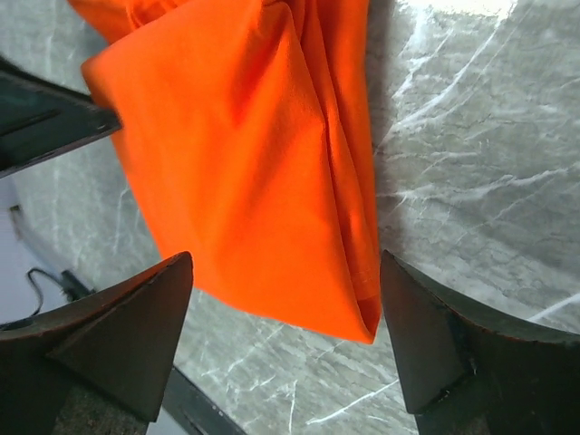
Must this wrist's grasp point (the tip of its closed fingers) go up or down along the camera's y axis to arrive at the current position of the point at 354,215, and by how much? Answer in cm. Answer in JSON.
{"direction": "up", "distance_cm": 1.9}

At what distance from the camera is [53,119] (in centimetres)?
22.5

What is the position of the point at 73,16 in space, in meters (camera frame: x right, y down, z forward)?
(-0.190, -0.169, 0.299)

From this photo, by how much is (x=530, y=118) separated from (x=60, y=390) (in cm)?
16.8

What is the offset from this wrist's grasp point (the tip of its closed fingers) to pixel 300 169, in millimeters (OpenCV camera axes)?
(7, -39, 14)

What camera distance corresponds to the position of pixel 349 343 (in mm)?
242

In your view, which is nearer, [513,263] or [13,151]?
[513,263]

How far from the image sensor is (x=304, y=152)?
15.9cm

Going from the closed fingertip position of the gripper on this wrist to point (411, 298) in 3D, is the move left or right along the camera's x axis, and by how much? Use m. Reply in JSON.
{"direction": "right", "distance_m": 0.040}

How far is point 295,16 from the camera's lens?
135 millimetres

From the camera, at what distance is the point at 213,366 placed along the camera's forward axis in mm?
382

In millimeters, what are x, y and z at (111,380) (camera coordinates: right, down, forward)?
(-45, 40, 86)

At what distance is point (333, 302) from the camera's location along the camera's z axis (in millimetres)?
185

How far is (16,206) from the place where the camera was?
0.649 m

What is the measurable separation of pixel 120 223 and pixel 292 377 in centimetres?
24.8

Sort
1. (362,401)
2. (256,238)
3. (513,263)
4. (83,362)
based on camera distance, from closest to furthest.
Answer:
1. (83,362)
2. (513,263)
3. (256,238)
4. (362,401)

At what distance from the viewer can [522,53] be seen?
0.429ft

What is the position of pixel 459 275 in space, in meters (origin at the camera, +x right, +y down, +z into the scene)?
(0.081, 0.030, 0.177)

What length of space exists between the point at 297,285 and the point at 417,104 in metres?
0.109

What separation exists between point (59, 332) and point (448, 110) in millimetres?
155

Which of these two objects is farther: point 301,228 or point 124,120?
point 124,120

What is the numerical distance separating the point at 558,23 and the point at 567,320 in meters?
0.120

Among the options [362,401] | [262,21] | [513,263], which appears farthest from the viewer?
[362,401]

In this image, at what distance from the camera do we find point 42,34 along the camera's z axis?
1.126 feet

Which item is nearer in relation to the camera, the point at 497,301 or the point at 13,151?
the point at 497,301

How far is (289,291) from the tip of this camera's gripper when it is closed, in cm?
5.7

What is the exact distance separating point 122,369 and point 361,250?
0.114 meters
